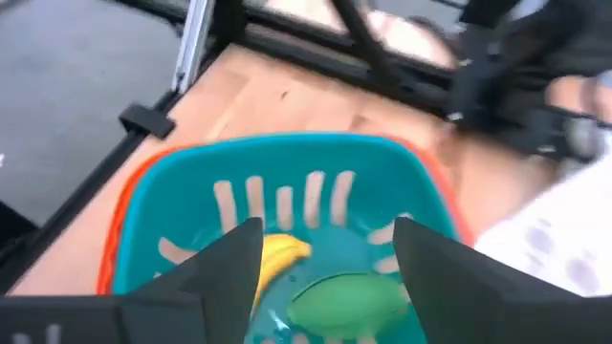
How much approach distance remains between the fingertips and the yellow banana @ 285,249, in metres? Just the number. 0.121
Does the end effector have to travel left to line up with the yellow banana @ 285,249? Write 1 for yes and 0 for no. 1
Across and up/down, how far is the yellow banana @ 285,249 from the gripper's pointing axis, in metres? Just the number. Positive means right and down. (-0.025, 0.092)
